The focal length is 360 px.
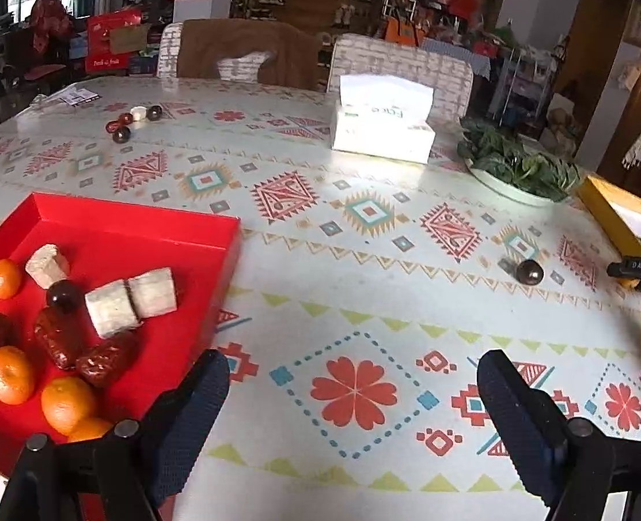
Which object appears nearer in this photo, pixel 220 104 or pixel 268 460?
pixel 268 460

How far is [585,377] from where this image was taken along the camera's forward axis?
23.2 cm

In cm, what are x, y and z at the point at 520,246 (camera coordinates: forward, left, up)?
(36.5, -23.2, 1.5)

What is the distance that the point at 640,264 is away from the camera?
251 millimetres

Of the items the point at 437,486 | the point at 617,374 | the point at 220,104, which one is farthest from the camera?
the point at 220,104

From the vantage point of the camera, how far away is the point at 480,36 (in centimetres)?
224.8

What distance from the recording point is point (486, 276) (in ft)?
1.038

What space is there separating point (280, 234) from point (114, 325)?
0.561ft

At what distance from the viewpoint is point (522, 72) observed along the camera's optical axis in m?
3.053

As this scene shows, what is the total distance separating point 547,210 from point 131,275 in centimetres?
54.3

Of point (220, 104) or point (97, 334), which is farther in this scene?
point (220, 104)

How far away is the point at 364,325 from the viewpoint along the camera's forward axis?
257 mm

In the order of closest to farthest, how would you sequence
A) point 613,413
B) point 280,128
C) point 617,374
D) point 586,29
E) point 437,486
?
1. point 437,486
2. point 613,413
3. point 617,374
4. point 280,128
5. point 586,29

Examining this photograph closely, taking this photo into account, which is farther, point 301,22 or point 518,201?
point 301,22

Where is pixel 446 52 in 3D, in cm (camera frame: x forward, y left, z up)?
(238.1, -98.6, 169.5)

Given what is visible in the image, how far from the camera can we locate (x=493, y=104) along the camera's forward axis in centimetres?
342.1

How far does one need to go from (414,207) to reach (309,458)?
0.976 feet

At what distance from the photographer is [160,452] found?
6.6cm

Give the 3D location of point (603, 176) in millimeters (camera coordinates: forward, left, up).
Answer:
(2128, -2271, 687)

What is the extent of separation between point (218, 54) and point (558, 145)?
332.9cm

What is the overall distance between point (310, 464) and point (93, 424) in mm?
122

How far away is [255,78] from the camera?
866 millimetres

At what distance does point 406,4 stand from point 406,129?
2648mm
